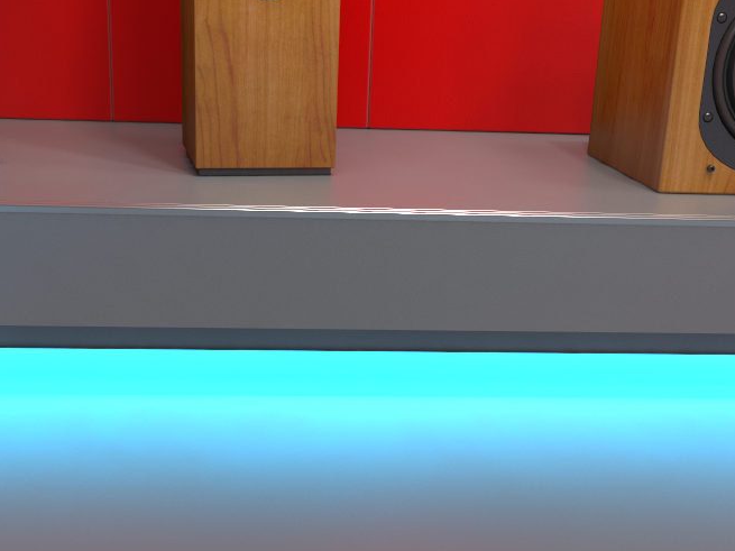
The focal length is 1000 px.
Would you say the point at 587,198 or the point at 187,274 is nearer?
the point at 187,274

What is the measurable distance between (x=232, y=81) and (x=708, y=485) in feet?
2.67

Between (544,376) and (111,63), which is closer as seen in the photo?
(544,376)

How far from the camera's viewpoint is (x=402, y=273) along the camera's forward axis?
125cm

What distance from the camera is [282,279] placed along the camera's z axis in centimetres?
124

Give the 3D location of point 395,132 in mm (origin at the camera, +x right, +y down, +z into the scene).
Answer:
(55, -278, 1953)

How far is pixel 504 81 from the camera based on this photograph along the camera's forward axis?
199 centimetres

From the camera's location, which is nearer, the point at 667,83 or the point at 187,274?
the point at 187,274

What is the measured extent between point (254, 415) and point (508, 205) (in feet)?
1.40

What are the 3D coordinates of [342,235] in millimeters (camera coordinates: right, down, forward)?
(-31, -50, 1230)

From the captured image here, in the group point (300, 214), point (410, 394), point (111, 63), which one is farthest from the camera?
point (111, 63)

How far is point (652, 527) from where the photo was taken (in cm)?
101

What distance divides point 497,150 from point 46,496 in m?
1.04

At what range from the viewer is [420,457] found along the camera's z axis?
1145 mm

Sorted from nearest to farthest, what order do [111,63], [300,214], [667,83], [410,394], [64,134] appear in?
[300,214] < [410,394] < [667,83] < [64,134] < [111,63]

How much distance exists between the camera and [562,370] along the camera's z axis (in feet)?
4.71

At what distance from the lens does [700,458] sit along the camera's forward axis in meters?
1.17

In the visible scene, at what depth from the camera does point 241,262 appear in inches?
48.4

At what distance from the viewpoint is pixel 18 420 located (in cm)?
120

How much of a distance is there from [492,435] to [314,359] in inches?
13.0

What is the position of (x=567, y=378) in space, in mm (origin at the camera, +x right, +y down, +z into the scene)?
(282, 146, 1405)

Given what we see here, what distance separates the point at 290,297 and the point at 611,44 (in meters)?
0.76

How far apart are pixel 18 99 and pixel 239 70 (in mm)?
721
